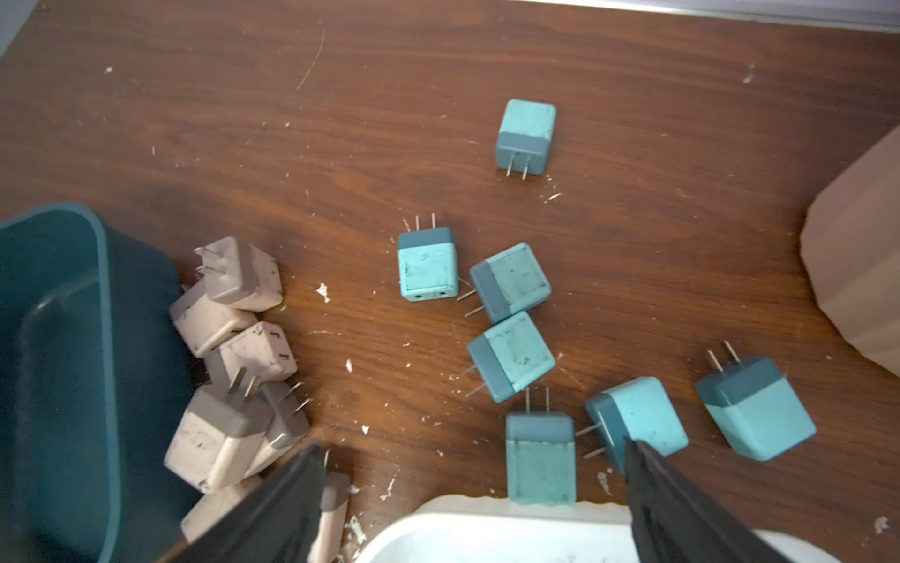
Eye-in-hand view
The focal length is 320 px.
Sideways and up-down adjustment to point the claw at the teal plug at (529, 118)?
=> Right: 5.0cm / up: 8.5cm
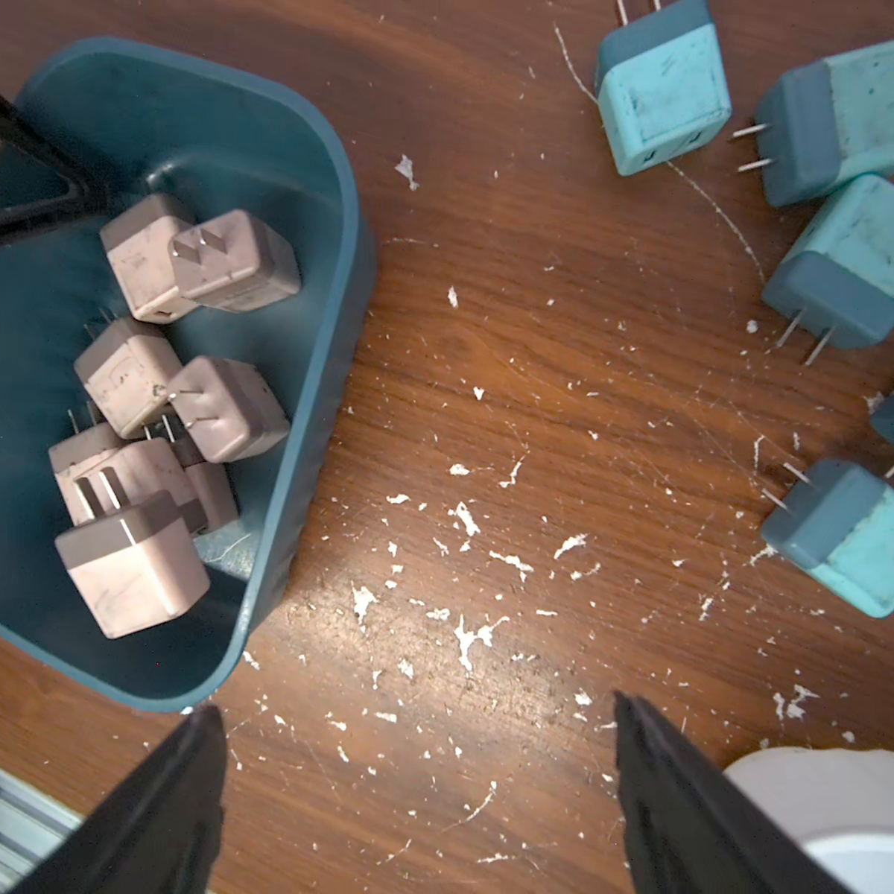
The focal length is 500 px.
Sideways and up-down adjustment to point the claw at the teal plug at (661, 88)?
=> Right: 9.8cm / up: 11.8cm
